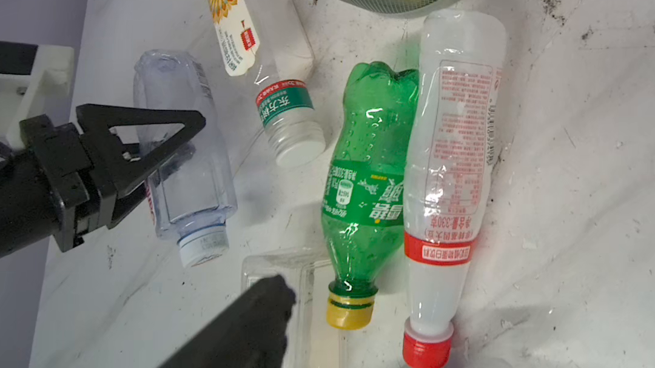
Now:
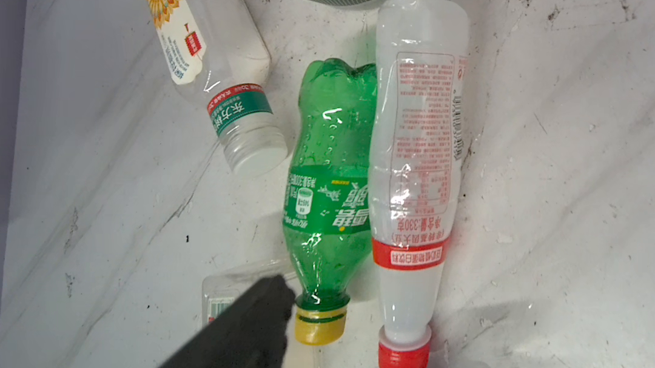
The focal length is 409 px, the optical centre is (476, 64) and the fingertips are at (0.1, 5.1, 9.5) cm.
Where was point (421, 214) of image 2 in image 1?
[453, 213]
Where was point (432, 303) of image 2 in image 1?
[456, 300]
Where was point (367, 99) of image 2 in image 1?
[404, 102]
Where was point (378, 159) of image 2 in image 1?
[416, 158]
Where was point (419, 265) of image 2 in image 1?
[448, 261]
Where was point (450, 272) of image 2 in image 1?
[474, 272]
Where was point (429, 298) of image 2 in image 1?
[454, 295]
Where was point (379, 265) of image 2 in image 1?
[410, 258]
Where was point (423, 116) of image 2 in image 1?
[460, 121]
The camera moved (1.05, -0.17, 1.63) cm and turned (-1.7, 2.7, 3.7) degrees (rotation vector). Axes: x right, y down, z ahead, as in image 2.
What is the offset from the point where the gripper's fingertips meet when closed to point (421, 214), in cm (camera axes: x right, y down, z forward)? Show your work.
Same point in image 1: (453, 213)
Lens distortion: small
Corrected for the turn = (453, 213) rotated by (1.7, -2.7, -3.7) degrees = (443, 202)
Parallax in x = 443 - 421 = 22 px
Pixels from centre = 443 - 476 = -33 px
Depth = (focal length × move right - pixels from centre × move ahead) / parallax = (409 × 1.05 - (-33) × 1.63) / 22 = (429.45 - (-53.79)) / 22 = 483.24 / 22 = 22.0 cm
Right of the camera ≈ -3.0 cm
Down from the camera ≈ 7.5 cm
From the fingertips = (right, down, depth) - fingertips = (-3.0, 7.5, 22.0) - (0.1, 5.1, 9.5) = (-3.1, 2.4, 12.5) cm
Between the fingers? no
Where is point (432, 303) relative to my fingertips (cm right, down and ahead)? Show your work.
Same point in image 1: (456, 300)
Lens distortion: small, but non-square pixels can throw off triangulation
Depth ≈ 24.3 cm
Right of the camera ≈ -2.6 cm
Down from the camera ≈ 13.3 cm
From the fingertips = (right, down, depth) - fingertips = (-2.6, 13.3, 24.3) - (0.1, 5.1, 9.5) = (-2.7, 8.2, 14.8) cm
Between the fingers? no
